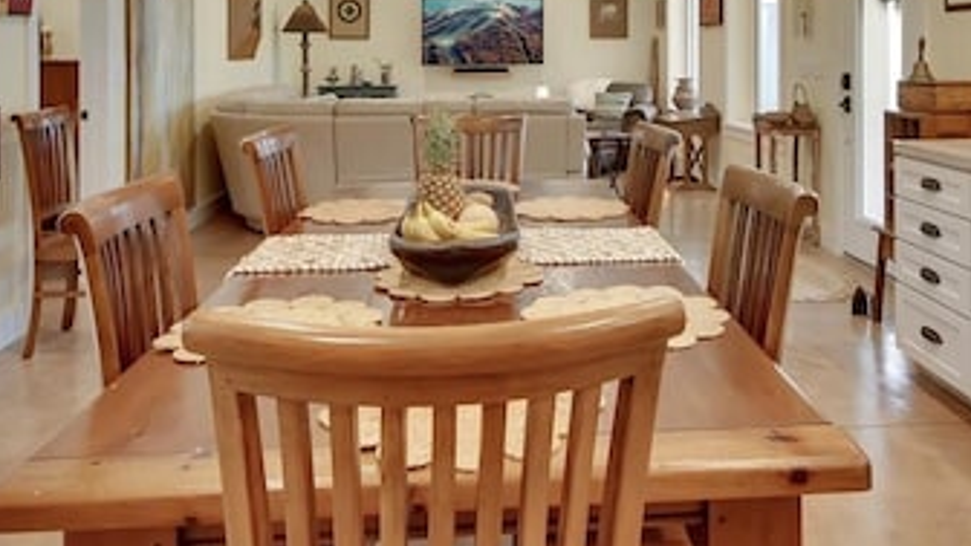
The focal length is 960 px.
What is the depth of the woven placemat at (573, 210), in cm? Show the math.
Edge pixels: (517, 209), (628, 209)
Actual size ~ 29.3 cm
Apparent size = 628 - 517 = 111 px
Distance = focal length * actual size / apparent size = 960 * 29.3 / 111 = 253.4 cm
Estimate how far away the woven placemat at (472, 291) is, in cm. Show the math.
Edge pixels: (375, 286), (543, 275)
Actual size ~ 29.3 cm
Apparent size = sqrt((543 - 375)**2 + (286 - 275)**2) = 168 px
Distance = focal length * actual size / apparent size = 960 * 29.3 / 168 = 167.4 cm
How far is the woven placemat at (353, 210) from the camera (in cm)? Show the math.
Edge pixels: (301, 212), (401, 212)
Actual size ~ 26.0 cm
Apparent size = 401 - 301 = 100 px
Distance = focal length * actual size / apparent size = 960 * 26.0 / 100 = 249.6 cm
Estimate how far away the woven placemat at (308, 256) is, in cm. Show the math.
Edge pixels: (236, 263), (388, 261)
Actual size ~ 31.3 cm
Apparent size = sqrt((388 - 236)**2 + (263 - 261)**2) = 152 px
Distance = focal length * actual size / apparent size = 960 * 31.3 / 152 = 197.7 cm
